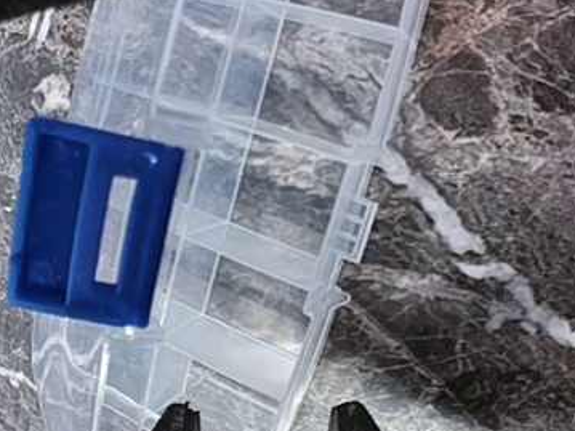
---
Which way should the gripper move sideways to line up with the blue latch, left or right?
left
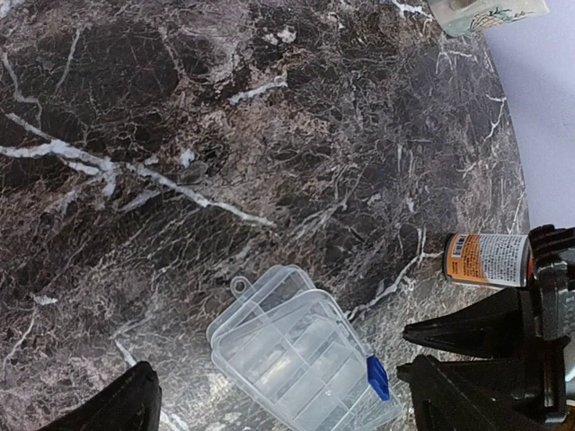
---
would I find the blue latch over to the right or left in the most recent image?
right
